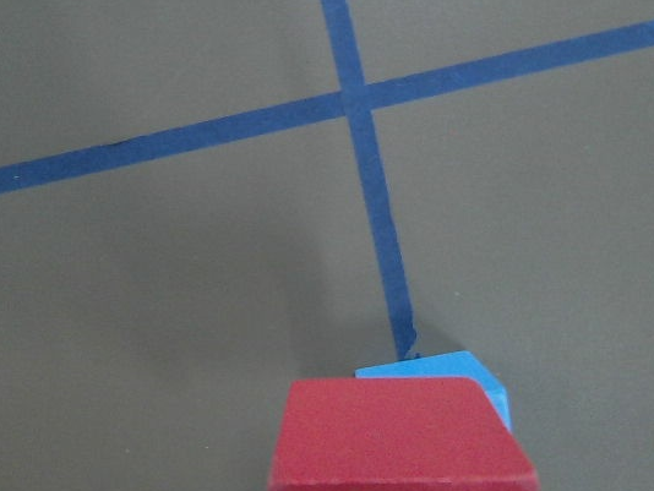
Which is at less depth: pixel <412, 467> or pixel <478, 21>?
Answer: Pixel <412, 467>
How far is it from pixel <466, 285> over to pixel <141, 39>, in centimetres? Round it. Spell it out.
Answer: Sixteen centimetres
Judging from the image, how far is pixel <387, 371> from pixel <129, 206>, in centimetres? Round it. Spell it out.
Answer: Twelve centimetres
distance camera pixel <129, 206>
In centimetres, please. Round it. Spell it out.
Answer: Twenty-three centimetres
How far do you reckon pixel <478, 21> is from pixel <343, 363>, in centimetres? Round it. Spell it out.
Answer: Fifteen centimetres
If I'm looking through this camera, how far away is pixel <141, 39>, in centimetres? Round it. Spell it out.
Answer: Twenty-two centimetres
Given 50 centimetres, is pixel <387, 371> nearer the camera than that? Answer yes or no.
Answer: Yes
What's the depth of pixel <343, 363> in this frame, in centimetres? Round it. Spell it out.
Answer: Twenty-three centimetres
